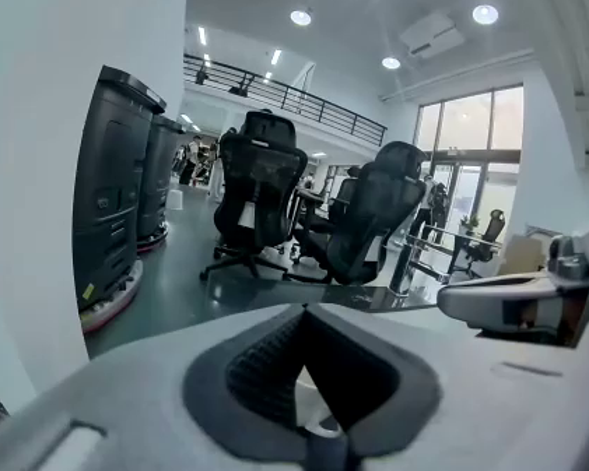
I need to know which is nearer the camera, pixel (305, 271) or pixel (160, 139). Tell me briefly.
It looks like pixel (160, 139) is nearer.
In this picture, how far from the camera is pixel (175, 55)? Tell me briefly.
Its depth is about 2.02 meters.
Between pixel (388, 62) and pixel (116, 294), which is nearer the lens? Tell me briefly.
Pixel (116, 294), it seems.
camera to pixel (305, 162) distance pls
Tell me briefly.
1.10 meters or so.
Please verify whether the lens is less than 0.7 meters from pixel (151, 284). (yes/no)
no
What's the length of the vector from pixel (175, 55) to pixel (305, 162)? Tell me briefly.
Approximately 2.78 meters.
